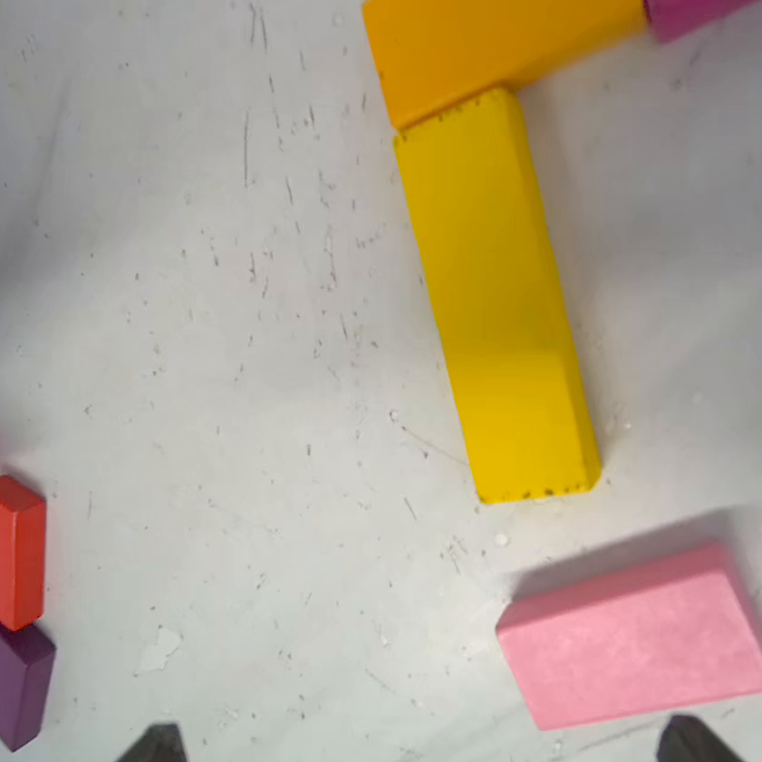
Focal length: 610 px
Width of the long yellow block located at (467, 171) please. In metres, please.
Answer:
0.031 m.
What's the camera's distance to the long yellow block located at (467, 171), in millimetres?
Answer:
144 mm.
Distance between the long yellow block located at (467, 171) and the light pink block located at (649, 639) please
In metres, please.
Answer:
0.113 m.
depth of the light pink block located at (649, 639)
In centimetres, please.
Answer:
14.7 cm.
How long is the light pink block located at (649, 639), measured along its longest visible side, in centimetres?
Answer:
6.1 cm.
